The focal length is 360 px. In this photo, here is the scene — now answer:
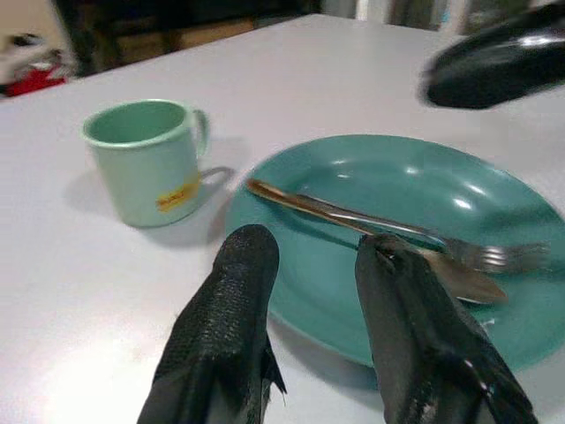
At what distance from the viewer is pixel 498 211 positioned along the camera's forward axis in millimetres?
269

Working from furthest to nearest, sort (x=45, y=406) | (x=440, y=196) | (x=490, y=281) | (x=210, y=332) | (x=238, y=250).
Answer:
(x=440, y=196) > (x=490, y=281) > (x=45, y=406) > (x=238, y=250) > (x=210, y=332)

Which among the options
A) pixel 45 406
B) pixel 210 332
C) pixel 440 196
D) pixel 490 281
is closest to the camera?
pixel 210 332

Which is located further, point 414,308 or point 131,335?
point 131,335

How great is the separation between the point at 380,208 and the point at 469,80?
0.142 m

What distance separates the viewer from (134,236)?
0.914 ft

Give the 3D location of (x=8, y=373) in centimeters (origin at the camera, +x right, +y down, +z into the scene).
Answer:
(-15.4, 8.9, 19.8)

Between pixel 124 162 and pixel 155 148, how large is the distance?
2.4 cm

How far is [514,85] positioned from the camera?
15.7 cm

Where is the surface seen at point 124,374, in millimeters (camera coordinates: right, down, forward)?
(-90, 89, 198)

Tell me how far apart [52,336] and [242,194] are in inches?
5.88

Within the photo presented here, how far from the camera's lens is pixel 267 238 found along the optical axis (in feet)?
0.306

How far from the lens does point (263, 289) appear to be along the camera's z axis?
2.95 inches

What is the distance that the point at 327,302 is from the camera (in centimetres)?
21.9

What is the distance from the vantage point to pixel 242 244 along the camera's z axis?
0.085m

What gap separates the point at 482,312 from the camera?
0.212m

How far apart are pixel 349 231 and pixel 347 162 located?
80 millimetres

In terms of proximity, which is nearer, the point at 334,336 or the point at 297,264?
the point at 334,336

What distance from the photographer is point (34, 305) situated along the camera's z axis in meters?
0.232

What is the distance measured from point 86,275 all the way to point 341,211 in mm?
185

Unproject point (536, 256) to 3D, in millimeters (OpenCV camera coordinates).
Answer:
(157, 28, 227)

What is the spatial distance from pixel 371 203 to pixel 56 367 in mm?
241

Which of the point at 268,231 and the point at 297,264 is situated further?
the point at 297,264
